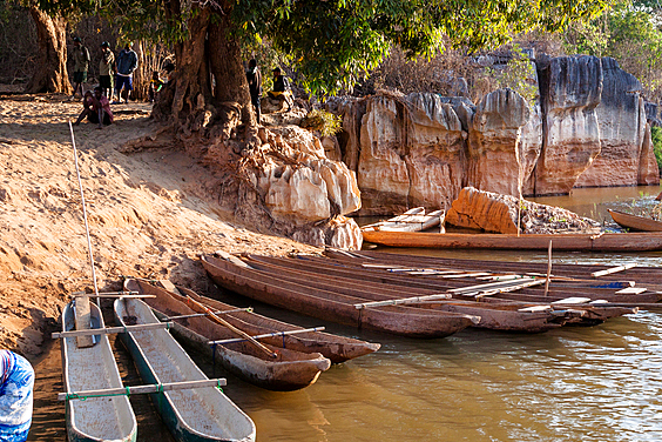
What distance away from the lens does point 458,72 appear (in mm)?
25795

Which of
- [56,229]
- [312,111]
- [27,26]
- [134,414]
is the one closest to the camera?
[134,414]

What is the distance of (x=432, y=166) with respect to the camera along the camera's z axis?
73.8 ft

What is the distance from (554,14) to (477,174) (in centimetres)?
959

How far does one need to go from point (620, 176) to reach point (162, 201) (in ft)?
81.8

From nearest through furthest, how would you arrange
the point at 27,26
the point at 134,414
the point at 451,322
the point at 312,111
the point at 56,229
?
the point at 134,414
the point at 451,322
the point at 56,229
the point at 312,111
the point at 27,26

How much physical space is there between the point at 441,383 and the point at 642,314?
424 cm

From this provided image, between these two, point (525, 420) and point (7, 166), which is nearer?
point (525, 420)

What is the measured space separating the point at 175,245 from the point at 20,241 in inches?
102

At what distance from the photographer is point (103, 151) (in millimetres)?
13848

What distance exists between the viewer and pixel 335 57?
1330 cm

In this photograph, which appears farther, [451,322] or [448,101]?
[448,101]

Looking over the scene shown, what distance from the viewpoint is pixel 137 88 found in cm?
2251

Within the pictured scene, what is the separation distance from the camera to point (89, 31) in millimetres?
28223

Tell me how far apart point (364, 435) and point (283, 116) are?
43.2 feet

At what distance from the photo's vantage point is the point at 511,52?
1118 inches

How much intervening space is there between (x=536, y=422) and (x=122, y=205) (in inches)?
317

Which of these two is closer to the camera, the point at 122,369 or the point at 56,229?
the point at 122,369

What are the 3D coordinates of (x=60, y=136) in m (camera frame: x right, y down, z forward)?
(-5.02, -1.61, 14.23)

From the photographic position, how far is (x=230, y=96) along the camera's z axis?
14.9 m

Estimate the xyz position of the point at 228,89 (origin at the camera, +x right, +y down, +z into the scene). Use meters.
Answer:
(-2.06, -2.68, 14.86)

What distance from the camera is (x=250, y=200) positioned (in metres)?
13.9

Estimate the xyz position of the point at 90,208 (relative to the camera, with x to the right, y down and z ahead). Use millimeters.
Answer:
(-3612, -219, 11598)
